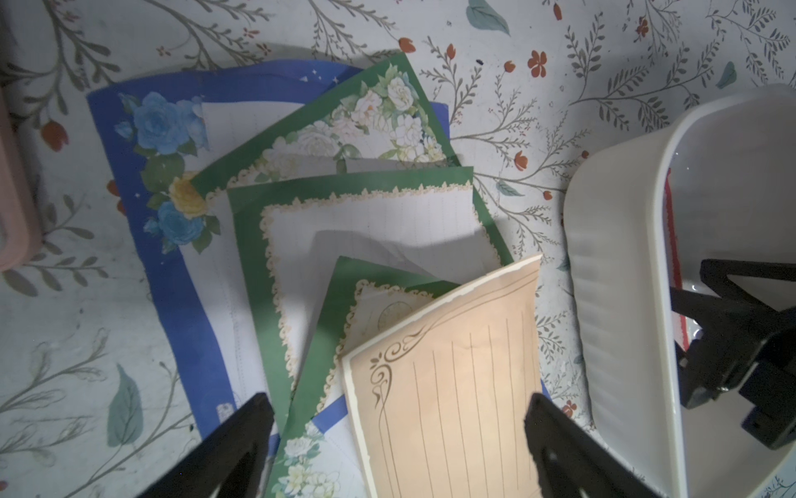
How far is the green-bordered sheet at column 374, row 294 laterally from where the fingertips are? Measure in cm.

1.1 centimeters left

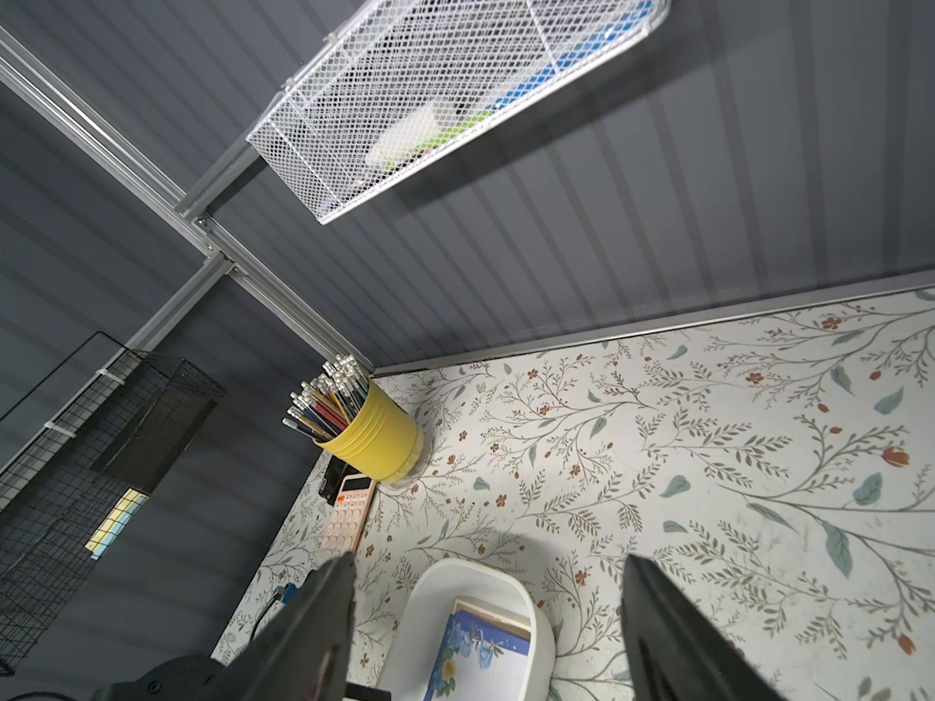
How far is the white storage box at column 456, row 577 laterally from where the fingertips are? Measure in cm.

4.2 centimeters left

